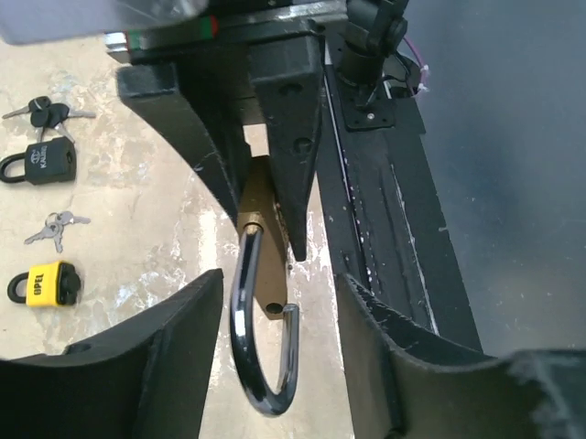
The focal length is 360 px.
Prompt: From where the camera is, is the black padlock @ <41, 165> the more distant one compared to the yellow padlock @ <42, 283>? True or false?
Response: true

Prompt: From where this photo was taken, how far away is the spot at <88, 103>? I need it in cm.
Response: About 49.7 cm.

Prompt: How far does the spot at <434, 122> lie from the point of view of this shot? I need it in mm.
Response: I'd say 509 mm.

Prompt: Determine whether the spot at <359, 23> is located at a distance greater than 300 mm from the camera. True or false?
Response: true

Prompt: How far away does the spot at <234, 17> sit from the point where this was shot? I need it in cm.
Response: Looks like 10.9 cm.

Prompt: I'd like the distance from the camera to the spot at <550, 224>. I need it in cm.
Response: Close to 45.4 cm.

